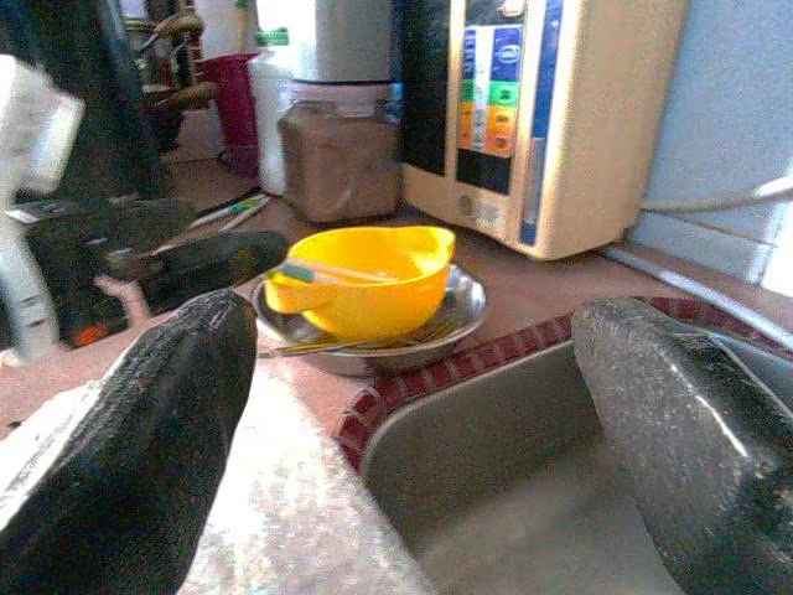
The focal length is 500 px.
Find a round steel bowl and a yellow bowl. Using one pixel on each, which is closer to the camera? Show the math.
Round steel bowl: pixel (464, 306), depth ≈ 33.5 cm
Yellow bowl: pixel (356, 310), depth ≈ 29.5 cm
Compare the depths: 29.5 < 33.5
Closer: yellow bowl
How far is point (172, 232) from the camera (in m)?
0.210
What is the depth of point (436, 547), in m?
0.352
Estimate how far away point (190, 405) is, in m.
0.069
